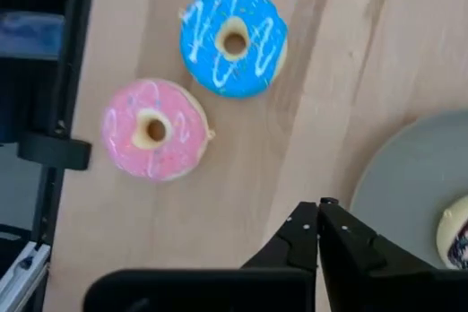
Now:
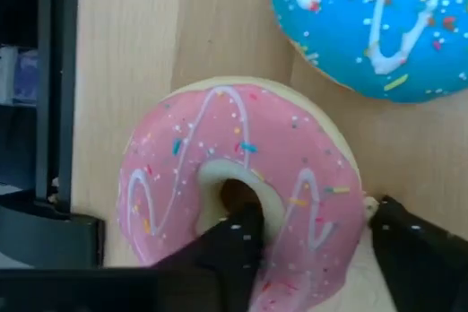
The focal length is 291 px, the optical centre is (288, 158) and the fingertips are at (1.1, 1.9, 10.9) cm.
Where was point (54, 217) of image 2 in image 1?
[62, 140]
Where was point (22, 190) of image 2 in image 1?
[39, 128]
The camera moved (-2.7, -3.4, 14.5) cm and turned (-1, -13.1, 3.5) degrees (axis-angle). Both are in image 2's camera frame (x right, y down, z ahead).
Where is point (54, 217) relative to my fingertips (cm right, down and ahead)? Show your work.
Same point in image 1: (62, 140)
Lens distortion: small
Without the rotation = (62, 140) rotated by (1, 13.1, -3.5) degrees = (153, 148)
Parallax in x = 153 - 54 = 99 px
Pixels from centre = 153 - 288 = -135 px
Depth = (focal length * move right - pixels from centre * move ahead) / parallax = (291 * (-2.7) - (-135) * 14.5) / 99 = (-785.7 - (-1957.5)) / 99 = 1171.8 / 99 = 11.8 cm
Right of the camera = (x - centre x) * depth / focal length = (54 - 288) * 11.8 / 291 = -9.5 cm
Down from the camera = (y - centre y) * depth / focal length = (217 - 158) * 11.8 / 291 = 2.4 cm
From the fingertips = (right, down, depth) - fingertips = (-9.5, 2.4, 11.8) - (1.1, 1.9, 10.9) = (-10.6, 0.5, 0.9) cm
Would the fingertips close on that exact spot? no
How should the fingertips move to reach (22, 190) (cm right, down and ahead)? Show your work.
Same point in image 1: (39, 128)
Lens distortion: small
Without the rotation = (39, 128) rotated by (1, 13.1, -3.5) degrees = (135, 139)
Parallax in x = 135 - 22 = 113 px
Pixels from centre = 135 - 288 = -153 px
Depth = (focal length * move right - pixels from centre * move ahead) / parallax = (291 * (-2.7) - (-153) * 14.5) / 113 = (-785.7 - (-2218.5)) / 113 = 1432.8 / 113 = 12.7 cm
Right of the camera ≈ -11.8 cm
Down from the camera ≈ 1.4 cm
From the fingertips = (right, down, depth) - fingertips = (-11.8, 1.4, 12.7) - (1.1, 1.9, 10.9) = (-12.9, -0.5, 1.8) cm
Would the fingertips close on that exact spot? no
